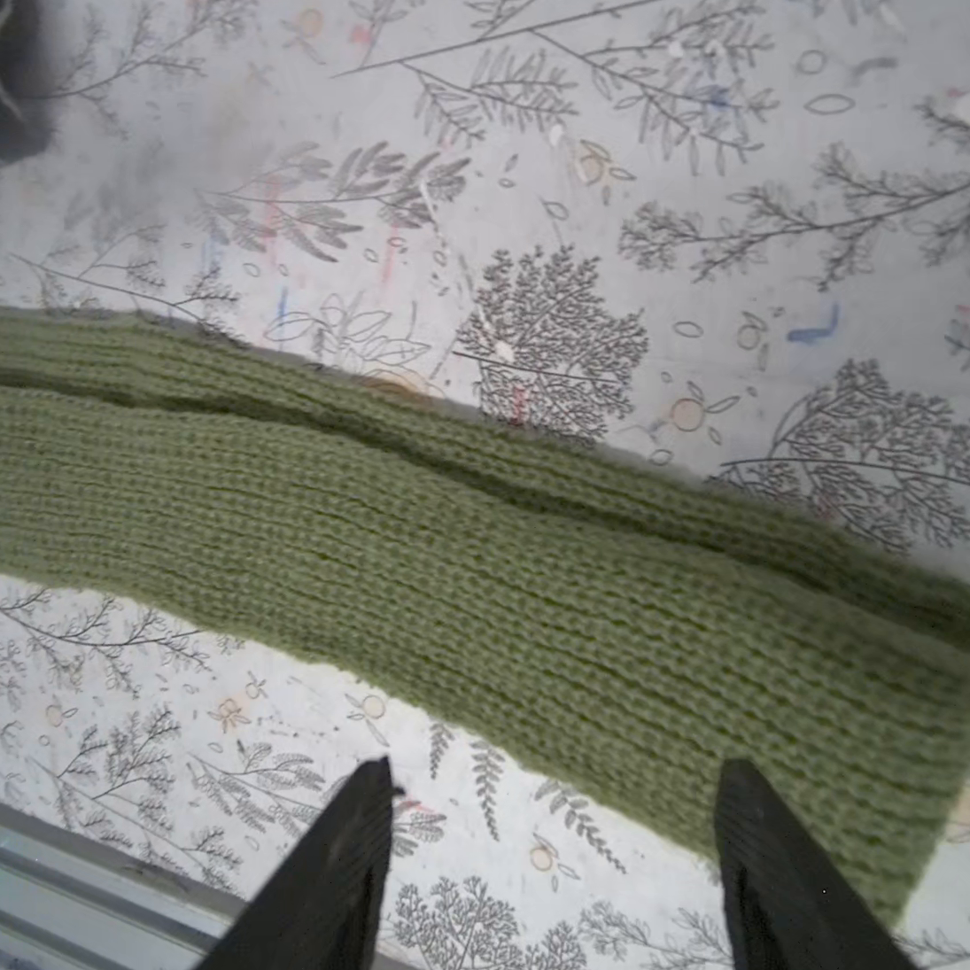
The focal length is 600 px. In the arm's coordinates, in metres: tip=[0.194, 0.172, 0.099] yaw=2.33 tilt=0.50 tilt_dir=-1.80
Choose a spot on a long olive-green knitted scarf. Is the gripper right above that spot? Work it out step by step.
Long olive-green knitted scarf: pixel (641, 624)
Spot straight below the gripper: (635, 633)
Error right in the picture ≈ 0.001 m
Error up in the picture ≈ 0.003 m
Picture right, in the arm's axes = (cos(yaw), sin(yaw)) = (cos(2.33), sin(2.33)) = (-0.688, 0.725)
Picture up, in the arm's axes = (-sin(yaw), cos(yaw)) = (-0.725, -0.688)
Move = error right × picture right + error up × picture up = 0.001 × (-0.688, 0.725) + 0.003 × (-0.725, -0.688) = (-0.003, -0.001) m
Target = tip + move = (0.194, 0.172) + (-0.003, -0.001) = (0.191, 0.171) m
Length of the move = √((-0.003)² + (-0.001)²) = 0.003 m
Lined up (within 0.02 m)? 0.003 < 0.02, so yes
